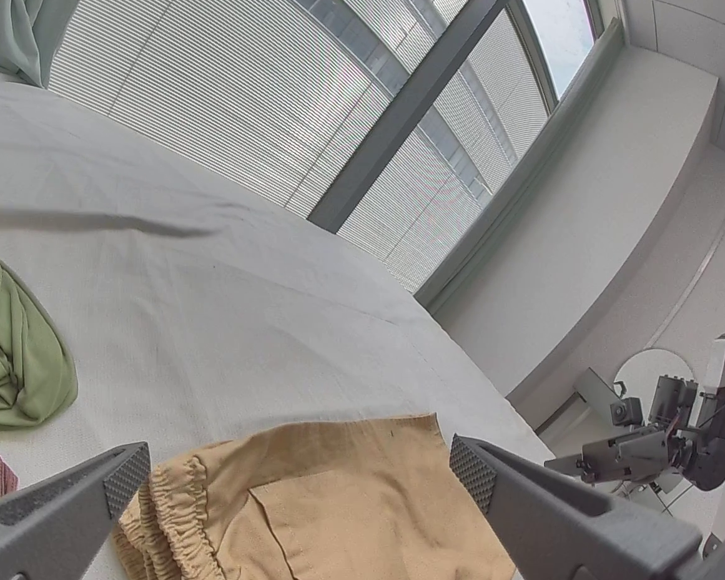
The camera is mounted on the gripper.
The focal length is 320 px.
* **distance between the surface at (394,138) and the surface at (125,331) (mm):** 1412
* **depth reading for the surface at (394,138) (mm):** 1399
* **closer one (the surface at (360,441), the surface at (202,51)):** surface at (360,441)
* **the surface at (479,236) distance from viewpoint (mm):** 2057
